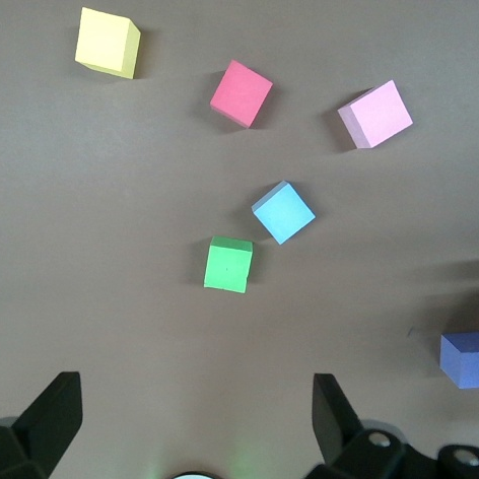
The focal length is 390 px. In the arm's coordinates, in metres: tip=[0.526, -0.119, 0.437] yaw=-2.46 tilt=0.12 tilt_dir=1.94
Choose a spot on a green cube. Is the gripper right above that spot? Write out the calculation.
Green cube: at (230, 254)
Where the gripper would land: (225, 229)
Gap right in the picture ≈ 0.008 m
Gap up in the picture ≈ -0.026 m
Picture right, in the arm's axes = (cos(yaw), sin(yaw)) = (cos(-2.46), sin(-2.46)) = (-0.777, -0.630)
Picture up, in the arm's axes = (-sin(yaw), cos(yaw)) = (0.630, -0.777)
Move = gap right * picture right + gap up * picture up = 0.008 * (-0.777, -0.630) + (-0.026) * (0.630, -0.777) = (-0.023, 0.015) m
Target = tip + move = (0.526, -0.119) + (-0.023, 0.015) = (0.503, -0.104) m
Length of the move = sqrt((-0.023)^2 + 0.015^2) = 0.027 m
Lined up (within 0.02 m)? 0.027 >= 0.02, so no
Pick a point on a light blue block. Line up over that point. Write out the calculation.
Light blue block: at (282, 212)
Where the gripper would land: (225, 229)
Gap right in the picture ≈ 0.078 m
Gap up in the picture ≈ 0.032 m
Picture right, in the arm's axes = (cos(yaw), sin(yaw)) = (cos(-2.46), sin(-2.46)) = (-0.777, -0.630)
Picture up, in the arm's axes = (-sin(yaw), cos(yaw)) = (0.630, -0.777)
Move = gap right * picture right + gap up * picture up = 0.078 * (-0.777, -0.630) + 0.032 * (0.630, -0.777) = (-0.040, -0.074) m
Target = tip + move = (0.526, -0.119) + (-0.040, -0.074) = (0.486, -0.193) m
Length of the move = sqrt((-0.040)^2 + (-0.074)^2) = 0.084 m
Lined up already (within 0.02 m)? 0.084 >= 0.02, so no
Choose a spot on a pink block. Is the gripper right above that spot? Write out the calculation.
Pink block: at (242, 91)
Where the gripper would land: (225, 229)
Gap right in the picture ≈ 0.025 m
Gap up in the picture ≈ 0.186 m
Picture right, in the arm's axes = (cos(yaw), sin(yaw)) = (cos(-2.46), sin(-2.46)) = (-0.777, -0.630)
Picture up, in the arm's axes = (-sin(yaw), cos(yaw)) = (0.630, -0.777)
Move = gap right * picture right + gap up * picture up = 0.025 * (-0.777, -0.630) + 0.186 * (0.630, -0.777) = (0.098, -0.160) m
Target = tip + move = (0.526, -0.119) + (0.098, -0.160) = (0.624, -0.279) m
Length of the move = sqrt(0.098^2 + (-0.160)^2) = 0.188 m
Lined up (within 0.02 m)? 0.188 >= 0.02, so no
